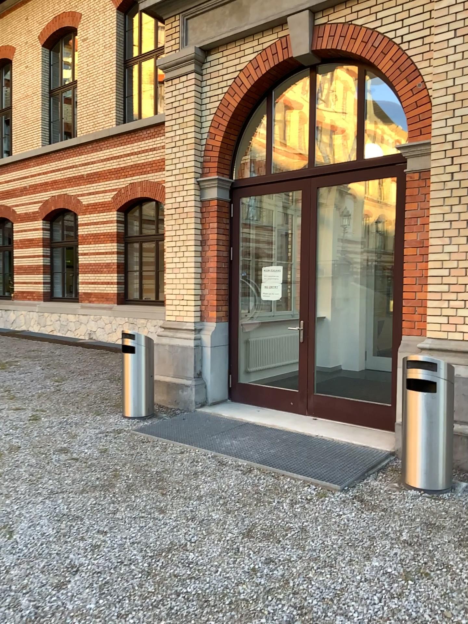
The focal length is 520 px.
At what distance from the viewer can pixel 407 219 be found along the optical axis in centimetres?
491

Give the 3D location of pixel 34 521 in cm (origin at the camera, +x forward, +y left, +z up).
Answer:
(341, 131, -143)

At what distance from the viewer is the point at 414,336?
4828mm

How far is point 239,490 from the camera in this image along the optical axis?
393cm

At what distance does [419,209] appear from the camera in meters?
4.81

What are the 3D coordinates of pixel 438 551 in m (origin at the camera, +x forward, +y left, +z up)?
(3.08, -1.22, -1.46)

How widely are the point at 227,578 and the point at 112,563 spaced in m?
0.67

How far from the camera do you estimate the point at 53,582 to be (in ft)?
9.06

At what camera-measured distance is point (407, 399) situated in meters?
4.00

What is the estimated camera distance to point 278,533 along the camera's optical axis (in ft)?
10.8

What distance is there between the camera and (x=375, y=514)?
3539mm

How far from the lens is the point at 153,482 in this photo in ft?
13.3

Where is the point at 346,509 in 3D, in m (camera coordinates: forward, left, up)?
(3.61, -0.79, -1.43)

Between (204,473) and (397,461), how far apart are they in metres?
1.65
